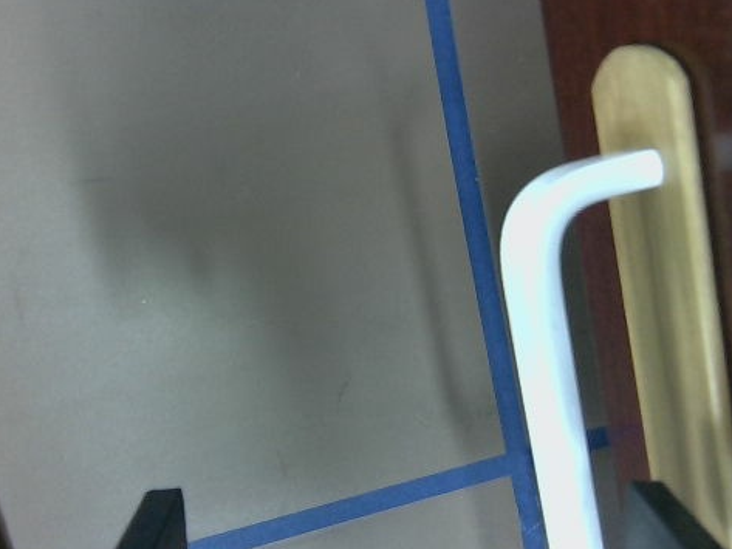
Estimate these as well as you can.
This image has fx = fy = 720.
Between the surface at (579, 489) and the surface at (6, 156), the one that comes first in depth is the surface at (579, 489).
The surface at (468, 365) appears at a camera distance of 309 mm.
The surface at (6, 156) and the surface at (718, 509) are 249 mm apart.
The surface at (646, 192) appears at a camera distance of 157 mm.
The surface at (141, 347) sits 278 mm from the camera.
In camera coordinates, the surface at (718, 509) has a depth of 161 mm.
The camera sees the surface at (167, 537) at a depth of 132 mm.
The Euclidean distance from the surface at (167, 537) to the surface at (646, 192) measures 119 mm.
